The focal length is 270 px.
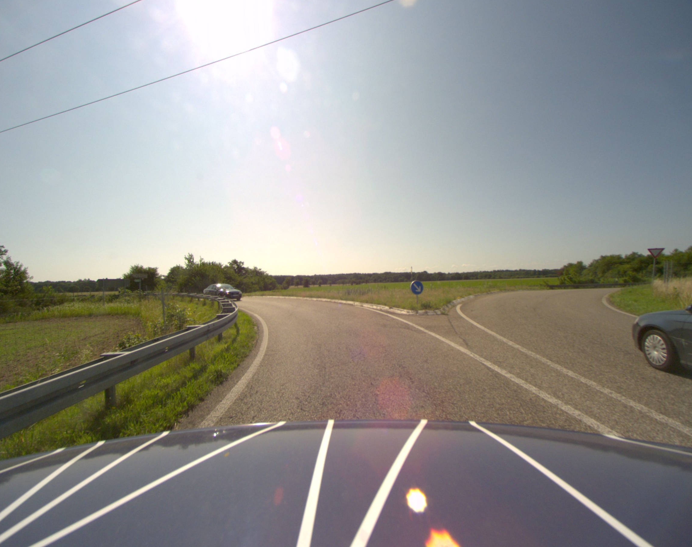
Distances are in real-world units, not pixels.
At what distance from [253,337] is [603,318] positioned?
11774mm

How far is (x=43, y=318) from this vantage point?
18815 millimetres

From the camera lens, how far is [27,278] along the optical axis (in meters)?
22.5

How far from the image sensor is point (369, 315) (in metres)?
11.6

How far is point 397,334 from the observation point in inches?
305

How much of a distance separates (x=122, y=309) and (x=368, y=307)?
1924cm

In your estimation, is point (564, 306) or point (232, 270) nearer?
point (564, 306)

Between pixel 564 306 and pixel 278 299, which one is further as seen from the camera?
pixel 278 299

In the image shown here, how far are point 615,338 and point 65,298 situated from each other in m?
35.7

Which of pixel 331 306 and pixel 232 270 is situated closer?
pixel 331 306

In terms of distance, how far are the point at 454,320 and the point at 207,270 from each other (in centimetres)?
4972

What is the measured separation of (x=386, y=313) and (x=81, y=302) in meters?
27.1

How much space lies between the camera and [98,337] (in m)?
12.4

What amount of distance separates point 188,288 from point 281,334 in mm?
48450

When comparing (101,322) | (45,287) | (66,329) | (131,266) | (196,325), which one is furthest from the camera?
(131,266)

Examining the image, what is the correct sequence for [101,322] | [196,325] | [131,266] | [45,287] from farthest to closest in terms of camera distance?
[131,266] → [45,287] → [101,322] → [196,325]

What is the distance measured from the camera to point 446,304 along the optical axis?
13.3 metres

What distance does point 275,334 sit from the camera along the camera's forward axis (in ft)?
27.8

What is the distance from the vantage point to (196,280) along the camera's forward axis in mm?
48807

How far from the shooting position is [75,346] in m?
10.8

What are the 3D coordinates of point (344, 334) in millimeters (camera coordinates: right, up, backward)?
(-65, -1795, -8101)

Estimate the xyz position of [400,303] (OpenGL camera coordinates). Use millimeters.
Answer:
(2490, -1404, -13047)

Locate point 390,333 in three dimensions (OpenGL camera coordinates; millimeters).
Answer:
(1269, -1722, -7990)
